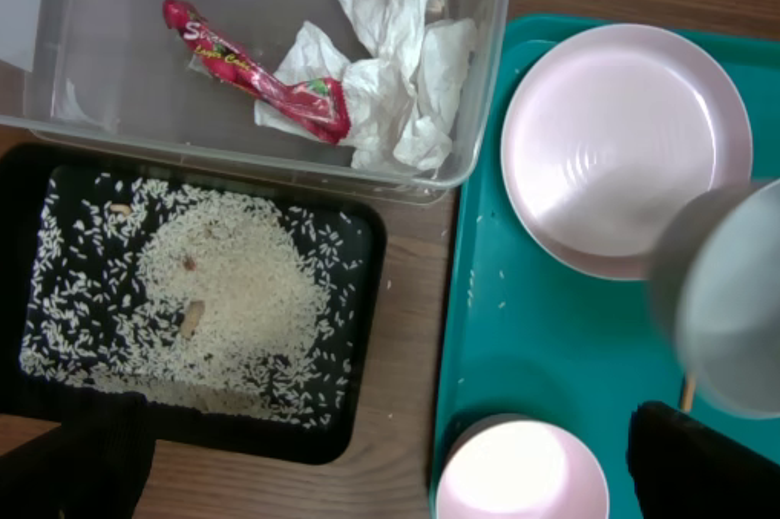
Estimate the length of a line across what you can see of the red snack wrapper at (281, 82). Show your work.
Actual size ~ 13.4 cm
Opposite edges: (164, 14), (349, 122)
Apparent size = sqrt((349 - 164)**2 + (122 - 14)**2) = 214 px
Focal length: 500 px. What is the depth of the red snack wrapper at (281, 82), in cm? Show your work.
Distance = focal length * actual size / apparent size = 500 * 13.4 / 214 = 31.3 cm
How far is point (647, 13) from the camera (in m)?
0.380
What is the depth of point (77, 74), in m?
0.367
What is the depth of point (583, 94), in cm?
37.5
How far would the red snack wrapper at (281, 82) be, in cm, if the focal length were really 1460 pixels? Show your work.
Distance = focal length * actual size / apparent size = 1460 * 13.4 / 214 = 91.4 cm
